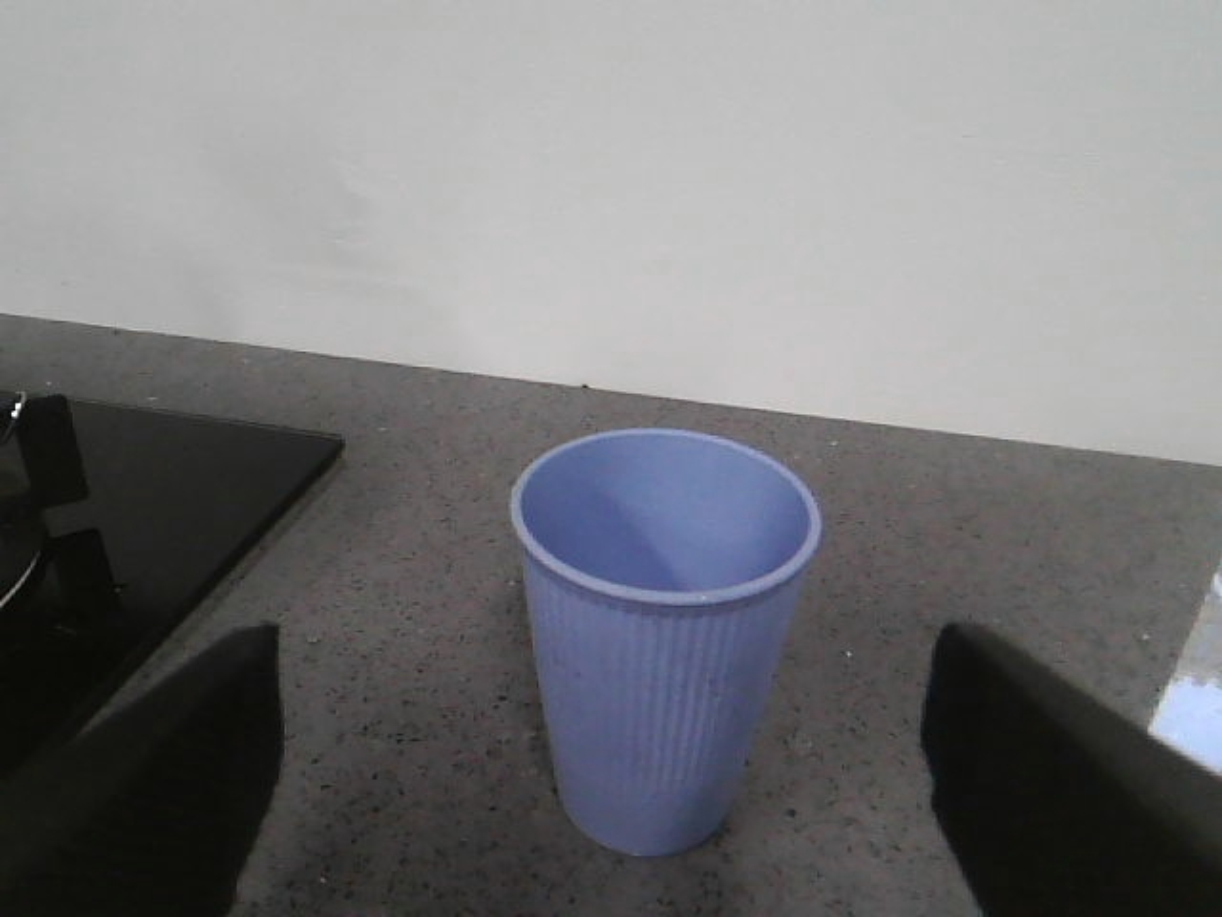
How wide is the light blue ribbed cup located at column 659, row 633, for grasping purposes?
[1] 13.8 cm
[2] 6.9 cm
[2]
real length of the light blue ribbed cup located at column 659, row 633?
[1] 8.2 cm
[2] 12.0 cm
[2]
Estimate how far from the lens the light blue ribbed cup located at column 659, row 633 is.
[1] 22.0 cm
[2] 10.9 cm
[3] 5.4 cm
[1]
